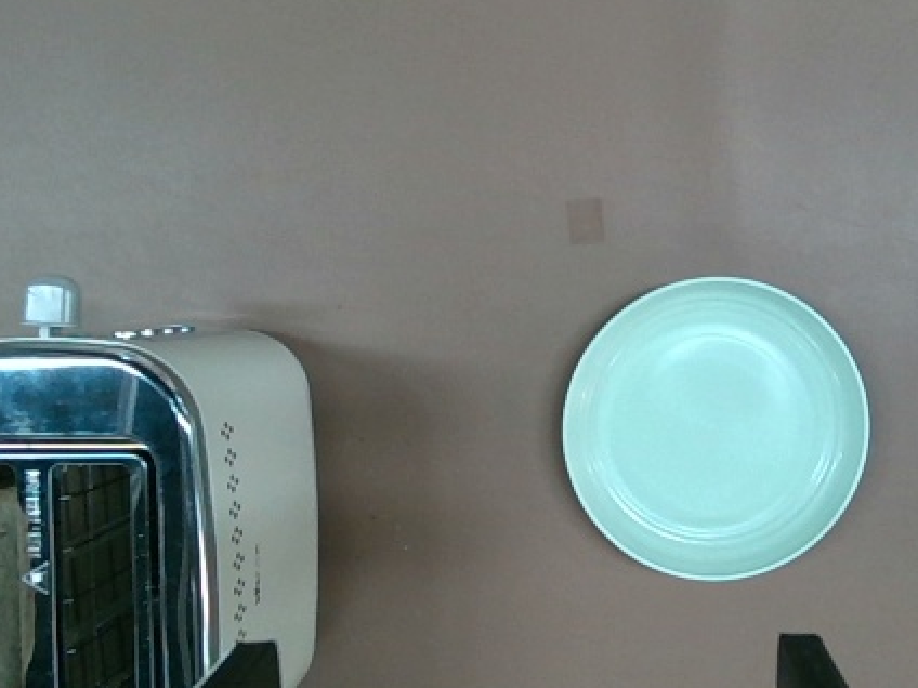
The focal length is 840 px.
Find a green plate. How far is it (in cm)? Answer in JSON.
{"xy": [717, 407], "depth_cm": 55.7}
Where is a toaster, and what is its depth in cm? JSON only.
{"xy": [154, 451], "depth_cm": 37.7}
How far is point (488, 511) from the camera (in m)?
0.564
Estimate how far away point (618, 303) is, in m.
0.559
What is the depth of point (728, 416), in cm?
55.8
